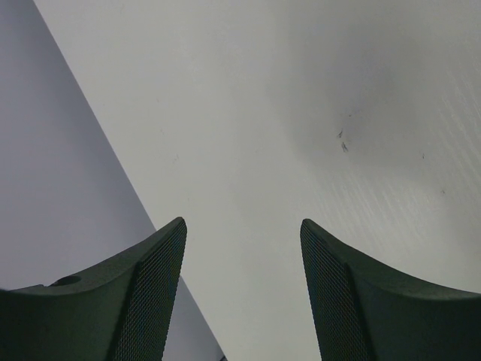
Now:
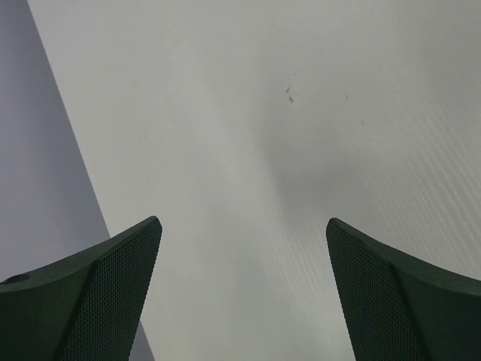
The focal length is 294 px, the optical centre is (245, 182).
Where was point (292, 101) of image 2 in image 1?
[345, 148]
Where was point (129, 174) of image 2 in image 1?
[170, 193]
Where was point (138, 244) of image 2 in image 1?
on the gripper
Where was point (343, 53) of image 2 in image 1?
[422, 98]
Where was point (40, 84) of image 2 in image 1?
[67, 88]
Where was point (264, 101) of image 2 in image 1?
[309, 144]
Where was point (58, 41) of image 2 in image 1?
[71, 43]
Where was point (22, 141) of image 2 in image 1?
[65, 157]
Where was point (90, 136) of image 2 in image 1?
[126, 149]
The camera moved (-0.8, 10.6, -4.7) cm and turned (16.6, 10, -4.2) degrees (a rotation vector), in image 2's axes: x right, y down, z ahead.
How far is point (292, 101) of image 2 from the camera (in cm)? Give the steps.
Match in image 1: (345, 148)
Lens distortion: small
With the camera's turn undone = (345, 148) rotated by (-16.6, -10, 4.2) degrees = (290, 239)
Shift in y = 239 − 101 = 138 px
Pixels from centre = 239 − 182 = 57 px
Depth = (focal length × move down − pixels from centre × move ahead) ÷ shift = (294 × 10.6 − 57 × (-4.7)) ÷ 138 = (3116.4 − (-267.9)) ÷ 138 = 3384.3 ÷ 138 = 24.5 cm
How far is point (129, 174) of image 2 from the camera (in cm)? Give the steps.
Match in image 1: (170, 193)
Lens distortion: small
With the camera's turn undone = (170, 193) rotated by (-16.6, -10, 4.2) degrees = (102, 277)
Shift in y = 277 − 174 = 103 px
Pixels from centre = 277 − 182 = 95 px
Depth = (focal length × move down − pixels from centre × move ahead) ÷ shift = (294 × 10.6 − 95 × (-4.7)) ÷ 103 = (3116.4 − (-446.5)) ÷ 103 = 3562.9 ÷ 103 = 34.6 cm
